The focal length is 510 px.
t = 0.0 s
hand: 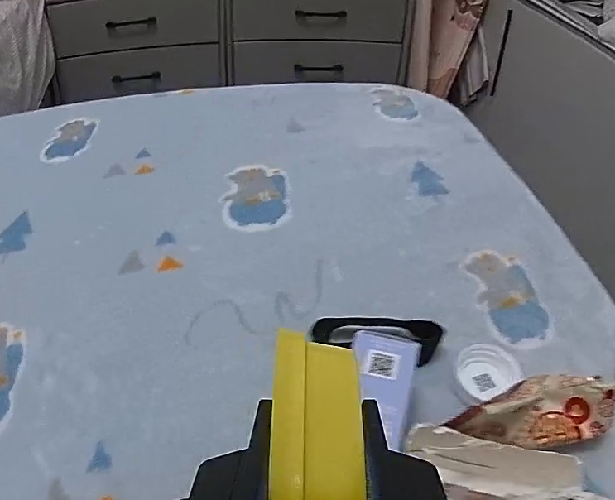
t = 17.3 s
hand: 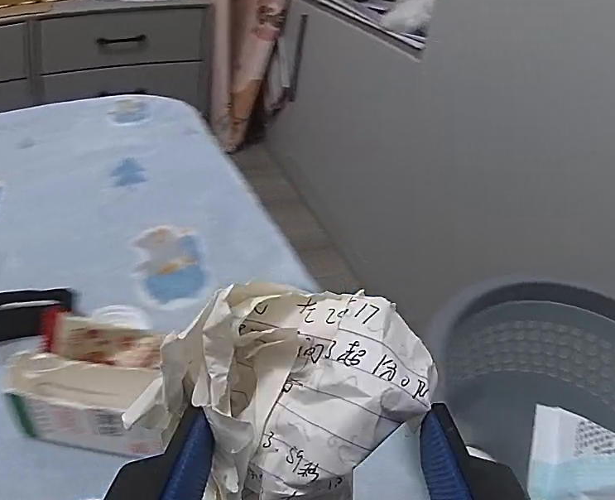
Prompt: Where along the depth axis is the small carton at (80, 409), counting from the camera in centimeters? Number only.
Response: 20.4

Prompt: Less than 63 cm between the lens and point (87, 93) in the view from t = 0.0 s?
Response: no

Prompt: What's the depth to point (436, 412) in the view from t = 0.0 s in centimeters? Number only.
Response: 25.8

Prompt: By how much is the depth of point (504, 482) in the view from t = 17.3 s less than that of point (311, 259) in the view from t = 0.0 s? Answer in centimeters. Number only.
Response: 26.3

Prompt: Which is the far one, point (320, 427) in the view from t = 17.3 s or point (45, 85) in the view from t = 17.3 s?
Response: point (45, 85) in the view from t = 17.3 s

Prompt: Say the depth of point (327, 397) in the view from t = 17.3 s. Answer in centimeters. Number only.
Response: 10.1

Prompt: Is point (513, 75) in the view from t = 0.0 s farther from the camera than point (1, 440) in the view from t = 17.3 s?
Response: yes

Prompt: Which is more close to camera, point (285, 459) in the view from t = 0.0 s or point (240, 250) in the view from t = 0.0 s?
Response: point (285, 459) in the view from t = 0.0 s

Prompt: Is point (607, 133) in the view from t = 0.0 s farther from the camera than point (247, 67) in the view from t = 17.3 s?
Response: no

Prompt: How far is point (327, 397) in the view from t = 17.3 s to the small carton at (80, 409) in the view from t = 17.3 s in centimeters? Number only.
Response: 15.4

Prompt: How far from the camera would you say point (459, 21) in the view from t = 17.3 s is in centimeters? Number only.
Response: 69.7

